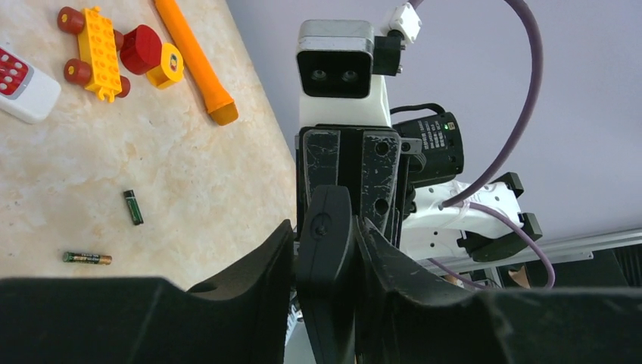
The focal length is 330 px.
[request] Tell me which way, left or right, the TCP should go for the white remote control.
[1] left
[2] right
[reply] [1] left
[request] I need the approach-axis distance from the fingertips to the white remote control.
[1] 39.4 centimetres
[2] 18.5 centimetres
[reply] [2] 18.5 centimetres
